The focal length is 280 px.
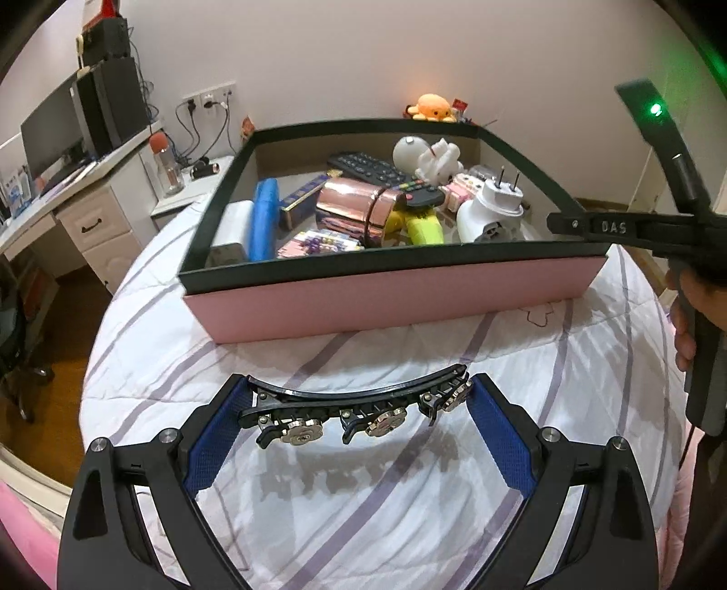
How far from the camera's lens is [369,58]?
860 mm

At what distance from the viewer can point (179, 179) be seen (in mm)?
859

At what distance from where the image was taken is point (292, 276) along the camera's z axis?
127mm

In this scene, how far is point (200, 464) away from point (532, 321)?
0.643ft

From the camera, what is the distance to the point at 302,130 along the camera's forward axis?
0.876ft

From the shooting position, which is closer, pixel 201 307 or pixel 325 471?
pixel 325 471

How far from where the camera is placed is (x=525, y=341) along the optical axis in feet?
0.501

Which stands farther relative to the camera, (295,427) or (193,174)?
(193,174)

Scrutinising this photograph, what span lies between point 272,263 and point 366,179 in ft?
0.491

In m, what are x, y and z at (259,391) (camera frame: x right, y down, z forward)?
(-0.038, 0.037, 0.102)

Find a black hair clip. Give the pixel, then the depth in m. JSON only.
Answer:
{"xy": [355, 395], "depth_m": 0.101}

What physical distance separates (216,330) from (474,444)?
15.2 centimetres

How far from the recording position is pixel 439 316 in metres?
0.163

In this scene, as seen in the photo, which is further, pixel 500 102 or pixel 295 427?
pixel 500 102

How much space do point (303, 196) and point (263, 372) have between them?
0.146 m

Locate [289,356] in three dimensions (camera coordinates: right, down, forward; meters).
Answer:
(-0.037, 0.032, 0.151)

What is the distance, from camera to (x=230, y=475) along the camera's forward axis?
105 mm

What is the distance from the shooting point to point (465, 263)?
0.442 ft

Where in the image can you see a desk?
(91, 213)

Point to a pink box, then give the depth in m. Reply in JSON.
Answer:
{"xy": [400, 299], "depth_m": 0.147}
